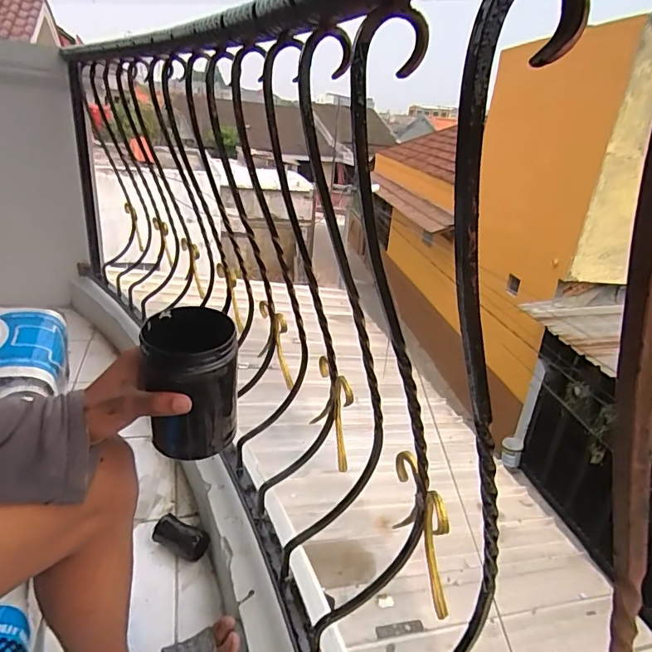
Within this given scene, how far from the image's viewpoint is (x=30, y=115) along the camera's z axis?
5.518ft

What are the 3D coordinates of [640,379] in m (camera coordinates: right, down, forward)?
(0.116, 0.020, 0.176)

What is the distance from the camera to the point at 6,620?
484 millimetres

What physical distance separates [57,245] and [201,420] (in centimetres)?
178.9

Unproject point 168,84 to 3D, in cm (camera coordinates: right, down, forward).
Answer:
(-34.7, -53.3, 105.1)

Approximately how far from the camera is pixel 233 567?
80.9 centimetres

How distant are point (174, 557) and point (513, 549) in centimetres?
201.7

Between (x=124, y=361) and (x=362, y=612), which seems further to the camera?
(x=362, y=612)

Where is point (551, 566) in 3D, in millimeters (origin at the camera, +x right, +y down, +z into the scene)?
(1142, 1221, 2416)

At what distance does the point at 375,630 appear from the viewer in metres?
1.92

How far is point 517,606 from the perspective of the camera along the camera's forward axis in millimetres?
2080

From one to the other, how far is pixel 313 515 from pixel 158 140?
6.225ft

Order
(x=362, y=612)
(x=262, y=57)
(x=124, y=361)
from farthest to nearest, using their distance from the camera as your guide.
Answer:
(x=362, y=612), (x=262, y=57), (x=124, y=361)

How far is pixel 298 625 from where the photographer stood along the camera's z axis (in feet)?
2.19

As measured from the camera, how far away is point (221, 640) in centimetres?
69.7

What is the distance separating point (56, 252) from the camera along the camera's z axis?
1.92m

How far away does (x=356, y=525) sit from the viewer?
7.566 feet

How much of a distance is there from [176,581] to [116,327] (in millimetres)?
1141

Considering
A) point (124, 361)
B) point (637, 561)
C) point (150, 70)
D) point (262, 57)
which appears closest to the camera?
point (637, 561)

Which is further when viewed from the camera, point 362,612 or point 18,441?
point 362,612

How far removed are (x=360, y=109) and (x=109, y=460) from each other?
40.2cm

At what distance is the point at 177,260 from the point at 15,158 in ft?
2.95

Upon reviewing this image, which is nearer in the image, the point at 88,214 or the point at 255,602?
the point at 255,602
